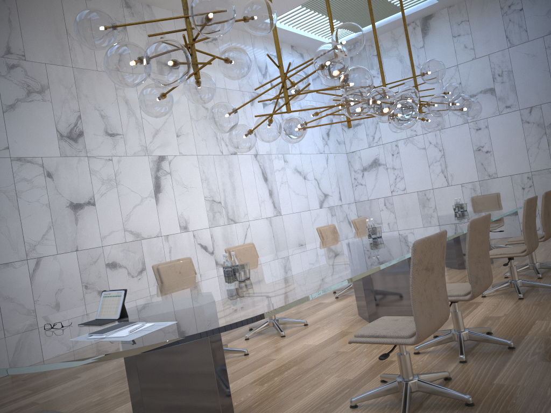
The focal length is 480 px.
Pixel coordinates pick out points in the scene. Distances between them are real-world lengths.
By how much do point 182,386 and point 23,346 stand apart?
0.86m

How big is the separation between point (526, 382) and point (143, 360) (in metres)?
2.28

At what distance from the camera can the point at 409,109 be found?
14.9 ft

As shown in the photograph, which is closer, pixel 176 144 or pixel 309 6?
pixel 176 144

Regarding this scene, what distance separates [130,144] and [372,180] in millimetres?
6383

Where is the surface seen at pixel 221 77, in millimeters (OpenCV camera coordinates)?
(-1002, -2387, 8840)

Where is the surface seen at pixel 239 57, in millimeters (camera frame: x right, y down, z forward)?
(-299, -1223, 3924)

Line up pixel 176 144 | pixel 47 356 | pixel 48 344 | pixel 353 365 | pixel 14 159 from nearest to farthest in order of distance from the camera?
pixel 47 356, pixel 48 344, pixel 353 365, pixel 14 159, pixel 176 144

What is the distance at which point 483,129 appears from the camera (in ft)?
32.5

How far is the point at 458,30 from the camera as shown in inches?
395

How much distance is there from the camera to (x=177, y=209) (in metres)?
7.60

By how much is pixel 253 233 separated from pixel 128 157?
2.84 m

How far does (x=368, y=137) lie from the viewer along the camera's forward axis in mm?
11554

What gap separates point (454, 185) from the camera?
1040 centimetres

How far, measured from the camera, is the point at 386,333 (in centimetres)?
282

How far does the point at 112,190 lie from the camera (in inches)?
266

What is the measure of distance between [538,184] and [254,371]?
7794 millimetres

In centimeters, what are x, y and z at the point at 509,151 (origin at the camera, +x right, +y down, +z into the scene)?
(473, -111, 964)

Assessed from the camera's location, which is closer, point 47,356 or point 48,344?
point 47,356

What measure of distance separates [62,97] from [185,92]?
3.19 metres

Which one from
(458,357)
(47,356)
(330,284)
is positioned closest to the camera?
(47,356)

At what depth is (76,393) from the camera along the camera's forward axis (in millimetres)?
4259

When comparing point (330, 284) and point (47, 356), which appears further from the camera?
point (330, 284)
